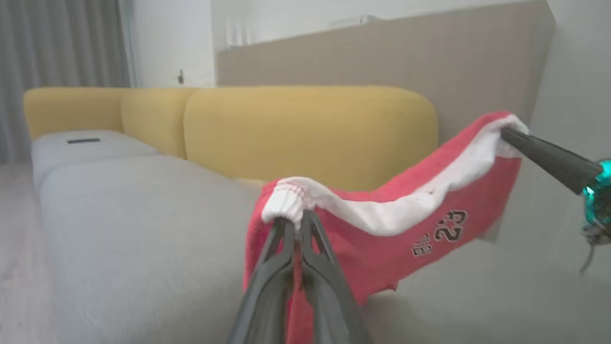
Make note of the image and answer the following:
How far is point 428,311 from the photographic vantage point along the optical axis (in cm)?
36.2

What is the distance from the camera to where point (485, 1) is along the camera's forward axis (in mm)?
951

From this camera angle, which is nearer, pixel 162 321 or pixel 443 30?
pixel 162 321

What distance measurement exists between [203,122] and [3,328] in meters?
0.977

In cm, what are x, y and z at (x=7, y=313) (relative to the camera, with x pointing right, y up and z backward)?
(-93.0, -43.8, -74.8)

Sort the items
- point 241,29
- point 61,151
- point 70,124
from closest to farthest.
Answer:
point 61,151 < point 241,29 < point 70,124

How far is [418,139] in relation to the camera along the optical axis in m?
0.713

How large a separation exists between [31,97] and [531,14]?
283.1 cm

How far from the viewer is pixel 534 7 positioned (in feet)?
2.202

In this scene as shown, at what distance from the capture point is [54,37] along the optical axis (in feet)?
8.388

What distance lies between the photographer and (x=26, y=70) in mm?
2445

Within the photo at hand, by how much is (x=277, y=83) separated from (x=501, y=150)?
119.3 cm

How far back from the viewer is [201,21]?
1.730 metres

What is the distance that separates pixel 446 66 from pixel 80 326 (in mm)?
1013

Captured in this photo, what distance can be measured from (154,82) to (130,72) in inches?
32.37

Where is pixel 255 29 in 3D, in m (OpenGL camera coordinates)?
(-0.321, 0.900, -1.803)

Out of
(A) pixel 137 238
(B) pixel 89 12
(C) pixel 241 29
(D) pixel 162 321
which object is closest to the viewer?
(D) pixel 162 321

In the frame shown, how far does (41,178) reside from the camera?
110.1cm

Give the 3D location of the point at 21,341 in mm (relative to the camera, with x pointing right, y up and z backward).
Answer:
(-792, -469, -663)

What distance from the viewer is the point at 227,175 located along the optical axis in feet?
3.794

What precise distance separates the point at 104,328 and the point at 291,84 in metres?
1.122

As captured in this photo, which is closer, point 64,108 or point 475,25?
point 475,25

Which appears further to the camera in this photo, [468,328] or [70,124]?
[70,124]
